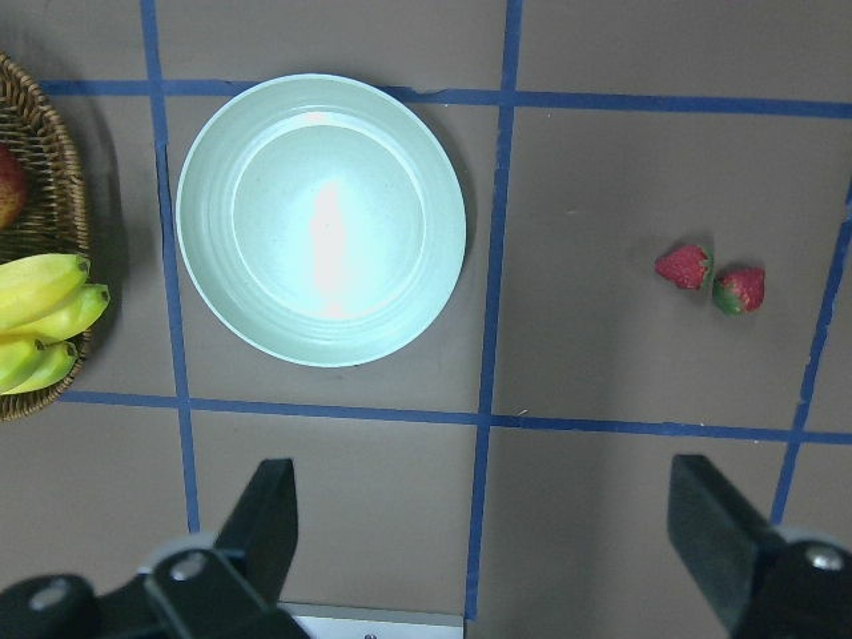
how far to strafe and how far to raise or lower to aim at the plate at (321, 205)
left by 3.9 inches and up by 2.3 inches
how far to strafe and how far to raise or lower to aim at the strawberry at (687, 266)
right by 5.9 inches and up by 0.7 inches
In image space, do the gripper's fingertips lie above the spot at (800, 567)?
yes
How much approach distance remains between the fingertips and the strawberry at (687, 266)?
~10.5 inches
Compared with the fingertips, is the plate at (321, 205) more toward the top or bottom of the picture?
top
